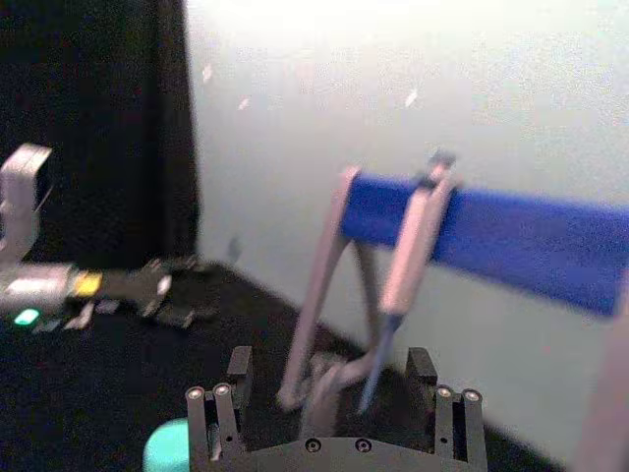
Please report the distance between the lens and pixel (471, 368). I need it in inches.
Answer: 18.0 in.
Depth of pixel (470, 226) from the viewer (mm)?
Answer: 312 mm.
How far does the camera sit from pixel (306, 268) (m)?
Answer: 0.704 m.
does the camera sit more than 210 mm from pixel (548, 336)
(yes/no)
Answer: Yes.
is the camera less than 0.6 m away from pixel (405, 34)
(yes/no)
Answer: Yes.
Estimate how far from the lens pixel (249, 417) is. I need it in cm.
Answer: 43.3 cm.
